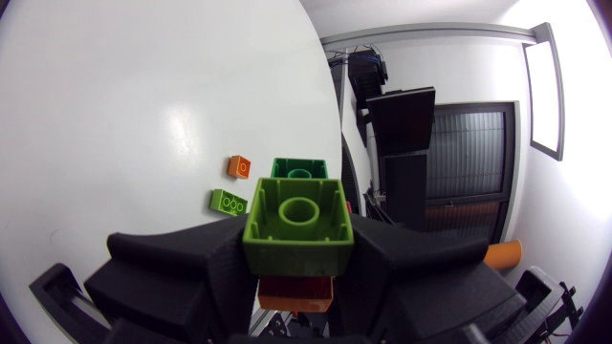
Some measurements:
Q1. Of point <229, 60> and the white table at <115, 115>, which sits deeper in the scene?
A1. Of the two, point <229, 60> and the white table at <115, 115>, the farther is point <229, 60>.

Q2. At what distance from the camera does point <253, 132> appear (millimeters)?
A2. The depth of point <253, 132> is 419 mm.

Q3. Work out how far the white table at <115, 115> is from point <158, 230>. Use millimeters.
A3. Straight-line distance, the white table at <115, 115> to point <158, 230>: 149 mm.

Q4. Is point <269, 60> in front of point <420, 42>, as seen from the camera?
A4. Yes

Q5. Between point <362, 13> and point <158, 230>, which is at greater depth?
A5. Of point <362, 13> and point <158, 230>, the one with the larger depth is point <362, 13>.

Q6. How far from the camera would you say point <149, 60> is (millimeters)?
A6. The camera depth at point <149, 60> is 217 mm.

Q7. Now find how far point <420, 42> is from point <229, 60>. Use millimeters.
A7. From point <229, 60> to point <420, 42> it is 2082 mm.

